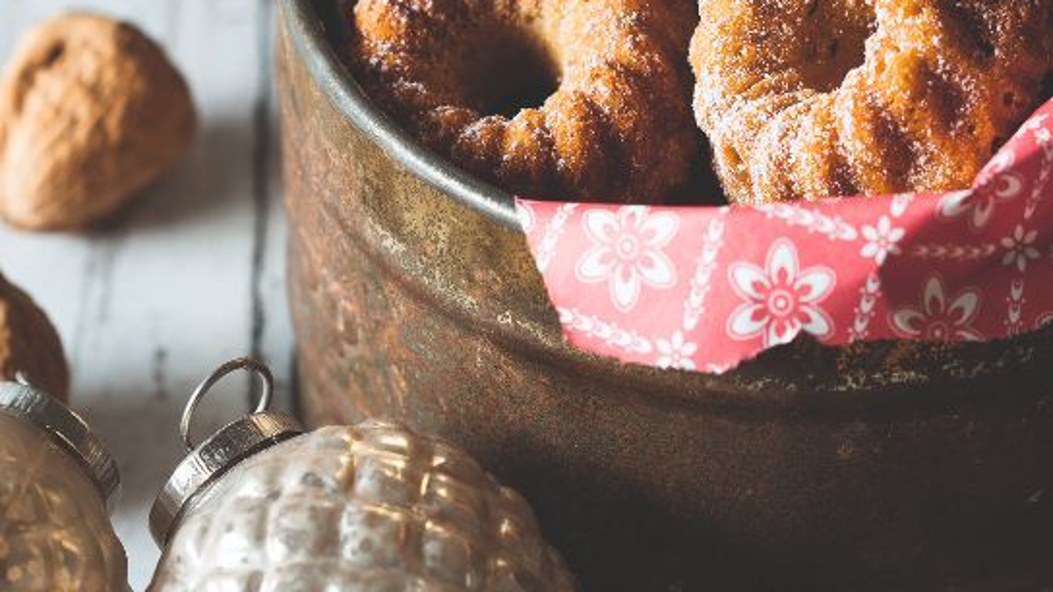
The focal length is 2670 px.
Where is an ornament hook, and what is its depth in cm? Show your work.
Position in the image: (215, 378)
Edge pixels: (179, 422), (268, 368)
Size in the image = √((268 − 179)² + (422 − 368)²) = 104 px
Real size ≈ 1.7 cm
Distance = focal length × real size ÷ size in the image = 2670 × 1.7 ÷ 104 = 43.6 cm
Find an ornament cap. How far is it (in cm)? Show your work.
Position in the image: (219, 445)
Edge pixels: (151, 534), (273, 378)
Size in the image = √((273 − 151)² + (534 − 378)²) = 198 px
Real size ≈ 3.2 cm
Distance = focal length × real size ÷ size in the image = 2670 × 3.2 ÷ 198 = 43.2 cm
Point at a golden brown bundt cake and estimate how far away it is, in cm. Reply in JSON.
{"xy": [868, 29], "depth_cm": 44.1}
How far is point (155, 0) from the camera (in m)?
0.632
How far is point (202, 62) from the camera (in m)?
0.617
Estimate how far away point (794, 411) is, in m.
0.419
